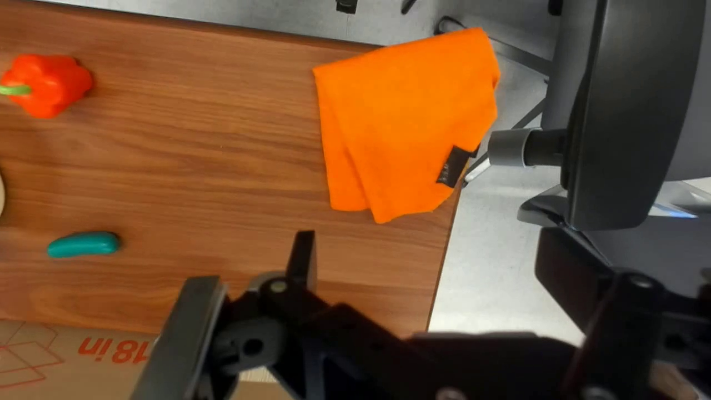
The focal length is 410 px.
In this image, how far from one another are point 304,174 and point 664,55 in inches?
12.93

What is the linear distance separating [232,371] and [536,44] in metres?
1.06

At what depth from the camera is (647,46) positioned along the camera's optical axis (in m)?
0.33

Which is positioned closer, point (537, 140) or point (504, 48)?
point (537, 140)

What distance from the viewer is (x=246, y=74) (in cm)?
37.3

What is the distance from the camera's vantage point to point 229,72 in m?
0.37

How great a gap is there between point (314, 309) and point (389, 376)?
0.105 feet

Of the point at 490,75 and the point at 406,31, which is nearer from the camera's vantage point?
the point at 490,75

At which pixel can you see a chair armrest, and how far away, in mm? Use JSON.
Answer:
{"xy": [633, 110], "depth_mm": 353}

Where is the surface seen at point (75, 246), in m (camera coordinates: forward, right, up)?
(0.418, -0.290, -0.046)

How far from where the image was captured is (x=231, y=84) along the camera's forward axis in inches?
14.81

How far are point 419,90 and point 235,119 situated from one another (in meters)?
0.17

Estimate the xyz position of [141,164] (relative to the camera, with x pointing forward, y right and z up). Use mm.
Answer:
(403, -214, 37)

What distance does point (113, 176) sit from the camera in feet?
1.34

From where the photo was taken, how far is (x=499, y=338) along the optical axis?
98 mm

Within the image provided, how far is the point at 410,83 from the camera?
1.214ft

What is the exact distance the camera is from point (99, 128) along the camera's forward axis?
388 mm

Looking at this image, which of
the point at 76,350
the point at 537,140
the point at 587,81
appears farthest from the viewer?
the point at 537,140
